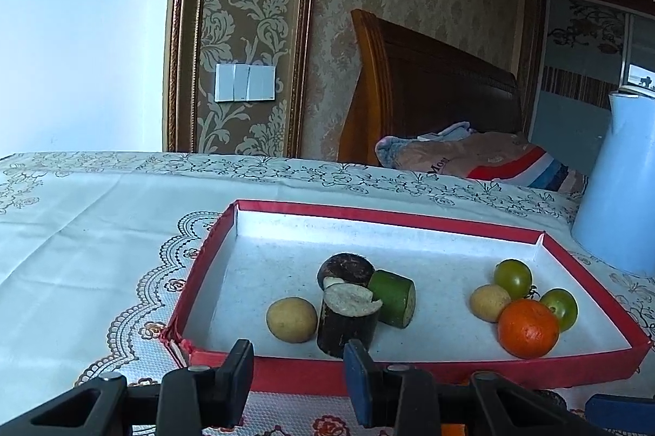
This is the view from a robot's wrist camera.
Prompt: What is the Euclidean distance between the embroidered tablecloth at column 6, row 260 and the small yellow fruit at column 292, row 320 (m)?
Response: approx. 0.255 m

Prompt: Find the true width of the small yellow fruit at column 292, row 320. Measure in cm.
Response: approx. 3.0 cm

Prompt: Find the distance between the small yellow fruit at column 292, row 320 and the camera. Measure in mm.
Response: approx. 232 mm

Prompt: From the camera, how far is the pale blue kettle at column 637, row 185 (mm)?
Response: approx. 366 mm

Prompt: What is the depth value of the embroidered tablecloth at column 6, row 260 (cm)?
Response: approx. 28.3 cm

